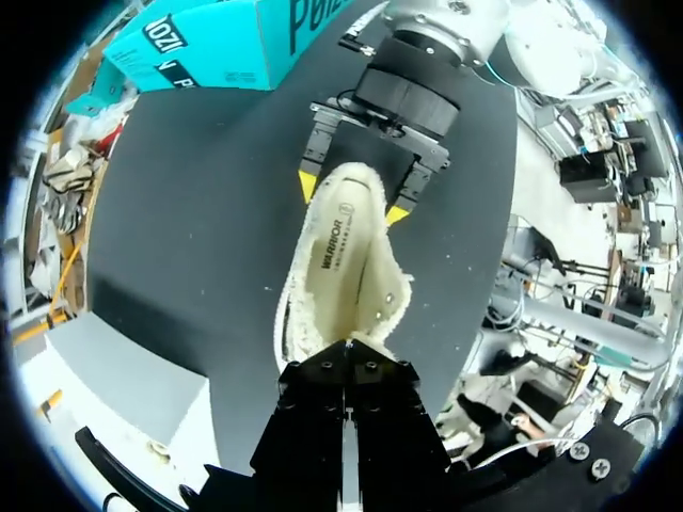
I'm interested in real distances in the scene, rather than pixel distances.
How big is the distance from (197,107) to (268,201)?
7.24 inches

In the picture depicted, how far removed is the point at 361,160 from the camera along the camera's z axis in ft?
0.82

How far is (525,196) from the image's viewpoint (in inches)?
48.22

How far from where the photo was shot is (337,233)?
22.5cm

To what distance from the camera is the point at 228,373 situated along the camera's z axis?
9.51 inches

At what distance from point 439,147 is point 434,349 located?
27.0 cm

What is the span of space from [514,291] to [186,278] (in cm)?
112.9

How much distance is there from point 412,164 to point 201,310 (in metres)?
0.29

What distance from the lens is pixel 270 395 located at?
25.6cm

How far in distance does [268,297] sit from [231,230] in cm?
8.7

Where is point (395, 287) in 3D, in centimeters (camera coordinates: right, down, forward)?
(3.8, 2.0, 17.7)

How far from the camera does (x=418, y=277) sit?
0.922ft

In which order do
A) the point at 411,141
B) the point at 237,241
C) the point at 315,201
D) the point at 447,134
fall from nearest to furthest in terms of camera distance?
1. the point at 411,141
2. the point at 315,201
3. the point at 237,241
4. the point at 447,134

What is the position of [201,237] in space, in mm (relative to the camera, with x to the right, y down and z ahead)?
(-171, -29, 222)

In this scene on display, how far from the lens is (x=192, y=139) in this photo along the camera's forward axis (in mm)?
205

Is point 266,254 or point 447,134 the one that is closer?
point 266,254

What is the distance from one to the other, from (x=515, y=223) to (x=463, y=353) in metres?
0.85

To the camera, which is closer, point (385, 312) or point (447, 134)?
point (385, 312)

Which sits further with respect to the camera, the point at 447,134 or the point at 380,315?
the point at 447,134

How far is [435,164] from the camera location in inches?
7.22

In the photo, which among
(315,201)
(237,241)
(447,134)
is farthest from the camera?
(447,134)

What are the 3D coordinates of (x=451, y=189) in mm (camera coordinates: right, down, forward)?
(146, -101, 280)

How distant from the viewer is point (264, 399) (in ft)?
0.83
